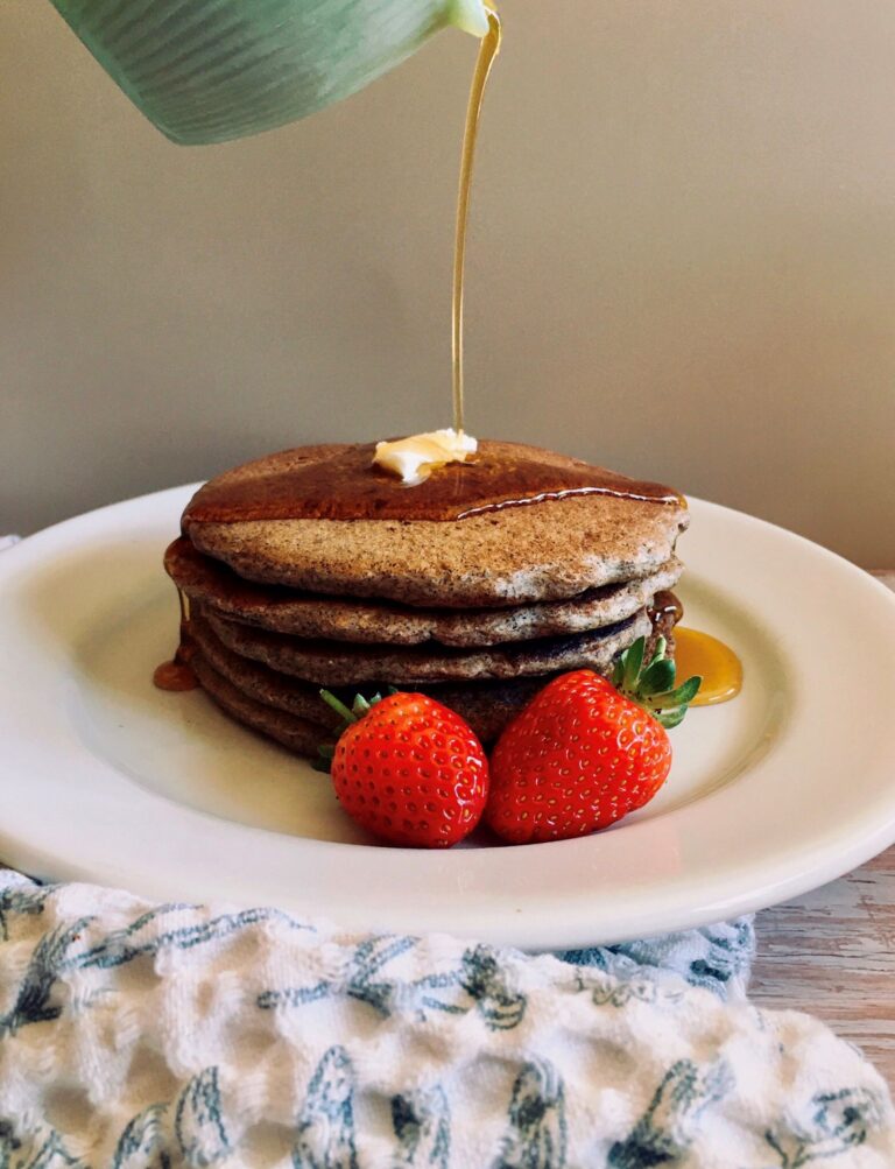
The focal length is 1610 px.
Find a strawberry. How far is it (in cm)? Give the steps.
Position in the image: (585, 750)
Edge pixels: (494, 829), (672, 675)
Apparent size = sqrt((672 - 494)^2 + (829 - 675)^2) = 235 px
Physical size ≈ 4.9 cm
Distance = focal length * physical size / apparent size = 1610 * 4.9 / 235 = 33.6 cm
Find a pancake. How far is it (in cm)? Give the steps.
Position in the image: (400, 619)
Edge pixels: (175, 583), (669, 587)
Apparent size = sqrt((669 - 175)^2 + (587 - 583)^2) = 494 px
Physical size ≈ 10.8 cm
Distance = focal length * physical size / apparent size = 1610 * 10.8 / 494 = 35.2 cm
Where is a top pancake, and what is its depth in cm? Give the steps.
Position in the image: (443, 547)
Edge pixels: (183, 526), (682, 529)
Apparent size = sqrt((682 - 183)^2 + (529 - 526)^2) = 499 px
Physical size ≈ 11.1 cm
Distance = focal length * physical size / apparent size = 1610 * 11.1 / 499 = 35.8 cm
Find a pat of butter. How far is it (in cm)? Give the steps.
Position in the image: (423, 453)
Edge pixels: (376, 464), (477, 442)
Apparent size = sqrt((477 - 376)^2 + (464 - 442)^2) = 103 px
Physical size ≈ 2.5 cm
Distance = focal length * physical size / apparent size = 1610 * 2.5 / 103 = 39.1 cm
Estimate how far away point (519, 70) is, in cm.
45.6
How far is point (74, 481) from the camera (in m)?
0.521
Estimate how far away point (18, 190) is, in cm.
47.1
